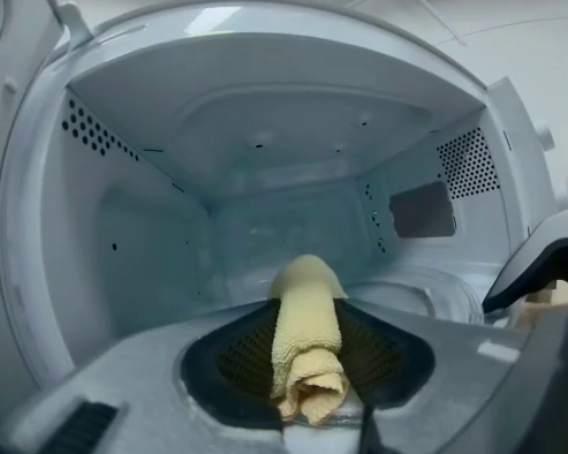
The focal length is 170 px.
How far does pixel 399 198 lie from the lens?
0.230m

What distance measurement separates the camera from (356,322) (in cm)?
7.2

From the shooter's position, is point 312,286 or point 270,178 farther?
point 270,178

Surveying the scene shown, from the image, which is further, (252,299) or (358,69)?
(252,299)

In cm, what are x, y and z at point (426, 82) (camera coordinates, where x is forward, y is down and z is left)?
(6.5, -9.0, -8.6)

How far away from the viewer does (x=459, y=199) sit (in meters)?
0.137

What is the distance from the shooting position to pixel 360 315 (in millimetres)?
71

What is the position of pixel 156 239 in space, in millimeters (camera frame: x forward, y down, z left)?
(133, 11, 108)

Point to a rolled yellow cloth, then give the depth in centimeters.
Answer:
[308, 345], 7.7 centimeters

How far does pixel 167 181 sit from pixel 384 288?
272 millimetres

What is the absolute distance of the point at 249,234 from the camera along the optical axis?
303mm

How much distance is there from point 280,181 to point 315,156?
76 millimetres

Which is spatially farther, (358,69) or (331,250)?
(331,250)

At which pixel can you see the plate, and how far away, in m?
[423,299], 0.146 m

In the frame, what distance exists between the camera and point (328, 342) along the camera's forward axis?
7.6cm

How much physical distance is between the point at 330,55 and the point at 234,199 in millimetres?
257

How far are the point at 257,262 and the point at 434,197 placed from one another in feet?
0.951

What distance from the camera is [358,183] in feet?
1.044

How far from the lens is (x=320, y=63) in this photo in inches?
2.33
